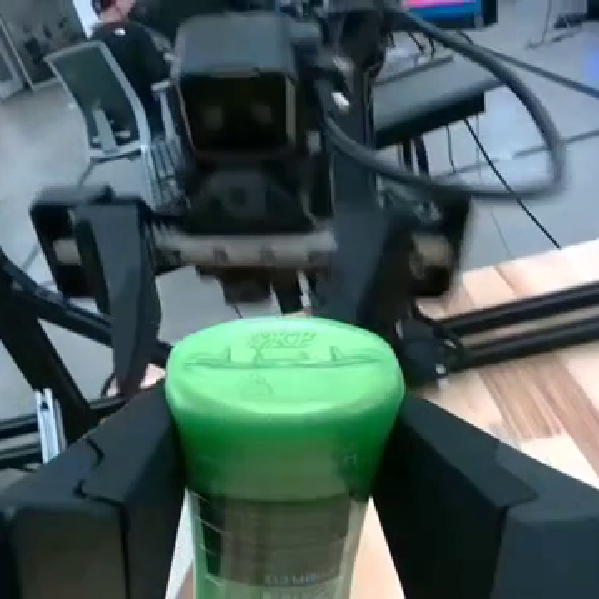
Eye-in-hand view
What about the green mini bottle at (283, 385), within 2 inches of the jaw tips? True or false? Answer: true
